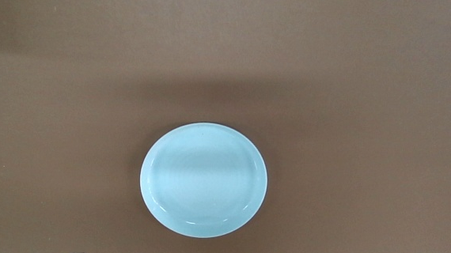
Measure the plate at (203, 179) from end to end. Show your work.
Real span ≈ 18.5 cm
Opposite edges: (140, 180), (267, 180)
Apparent span = 267 - 140 = 127 px
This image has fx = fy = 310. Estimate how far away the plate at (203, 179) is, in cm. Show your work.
Distance = focal length · real span / apparent span = 310 · 18.5 / 127 = 45.2 cm
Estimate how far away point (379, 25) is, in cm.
38.5
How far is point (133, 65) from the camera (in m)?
0.406
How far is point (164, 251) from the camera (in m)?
0.506
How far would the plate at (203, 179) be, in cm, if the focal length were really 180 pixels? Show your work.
Distance = focal length · real span / apparent span = 180 · 18.5 / 127 = 26.2 cm
